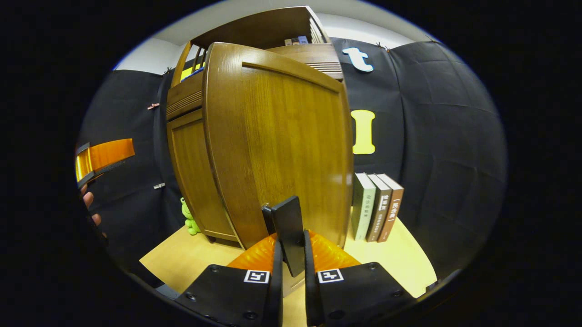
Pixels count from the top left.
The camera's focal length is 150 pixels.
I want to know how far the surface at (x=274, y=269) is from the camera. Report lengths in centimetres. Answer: 7.0
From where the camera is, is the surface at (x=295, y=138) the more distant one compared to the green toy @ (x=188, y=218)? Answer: nope
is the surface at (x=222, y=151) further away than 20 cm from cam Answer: nope
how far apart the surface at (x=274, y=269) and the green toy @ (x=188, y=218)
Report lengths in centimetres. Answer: 73.2
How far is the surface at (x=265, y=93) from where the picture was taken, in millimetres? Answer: 131
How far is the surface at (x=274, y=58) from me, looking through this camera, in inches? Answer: 4.8
